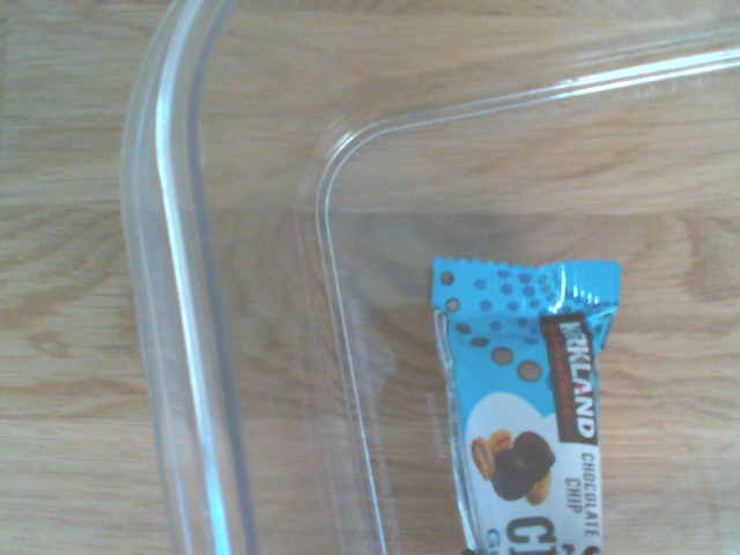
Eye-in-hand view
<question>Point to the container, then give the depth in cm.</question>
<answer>column 175, row 231, 17.3 centimeters</answer>
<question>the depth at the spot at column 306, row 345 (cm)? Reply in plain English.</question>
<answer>Depth: 17.3 centimeters.</answer>
